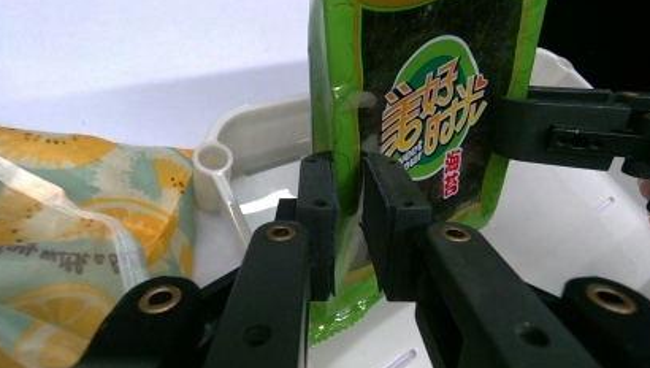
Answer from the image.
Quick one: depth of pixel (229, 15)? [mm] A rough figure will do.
255 mm

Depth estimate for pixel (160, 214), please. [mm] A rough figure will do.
139 mm

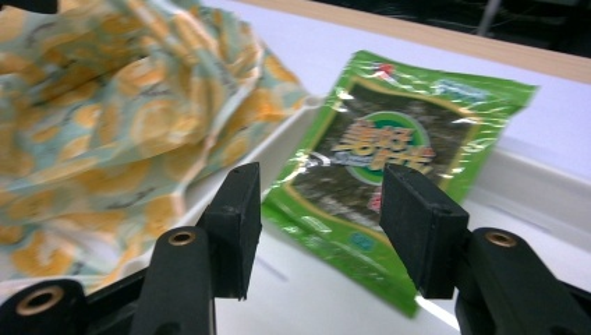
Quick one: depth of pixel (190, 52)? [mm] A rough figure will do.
217 mm

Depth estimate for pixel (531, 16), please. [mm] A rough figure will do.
1580 mm

